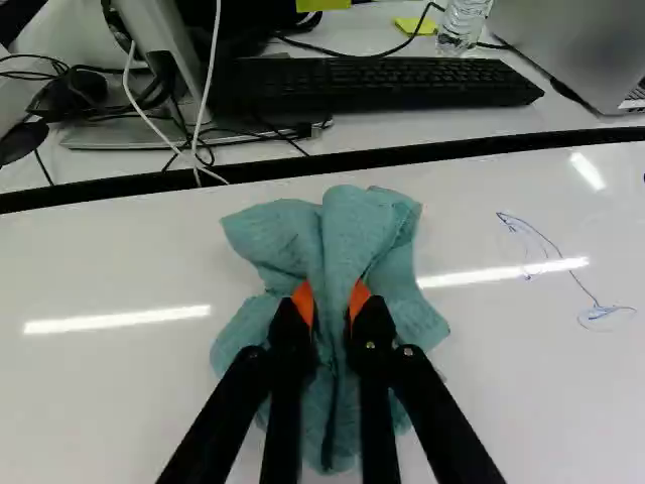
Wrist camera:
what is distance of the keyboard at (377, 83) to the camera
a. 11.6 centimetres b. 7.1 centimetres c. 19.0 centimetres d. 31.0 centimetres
d
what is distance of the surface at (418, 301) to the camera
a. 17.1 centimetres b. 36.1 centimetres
a
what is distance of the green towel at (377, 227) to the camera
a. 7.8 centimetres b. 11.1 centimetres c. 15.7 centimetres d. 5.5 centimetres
c
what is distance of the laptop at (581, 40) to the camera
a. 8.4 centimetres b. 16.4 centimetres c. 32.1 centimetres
c
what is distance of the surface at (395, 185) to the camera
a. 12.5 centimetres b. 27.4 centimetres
b
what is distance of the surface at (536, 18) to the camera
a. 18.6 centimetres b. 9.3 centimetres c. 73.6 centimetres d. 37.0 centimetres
d
